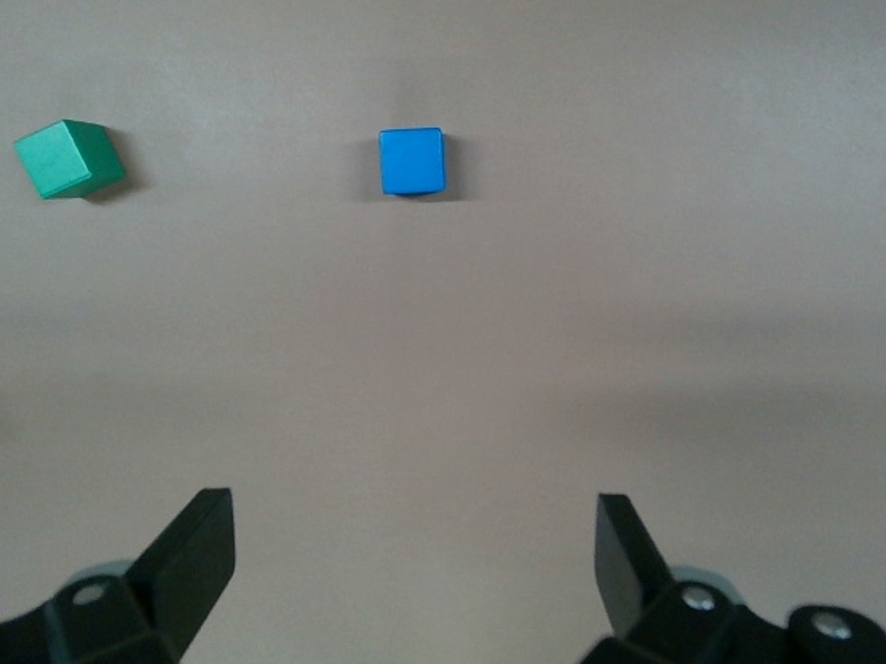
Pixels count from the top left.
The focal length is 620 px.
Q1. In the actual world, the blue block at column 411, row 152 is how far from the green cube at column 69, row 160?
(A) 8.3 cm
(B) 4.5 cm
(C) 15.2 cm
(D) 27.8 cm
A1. (D) 27.8 cm

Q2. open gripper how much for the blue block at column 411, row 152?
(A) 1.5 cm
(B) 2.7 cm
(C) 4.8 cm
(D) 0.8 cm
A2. (C) 4.8 cm

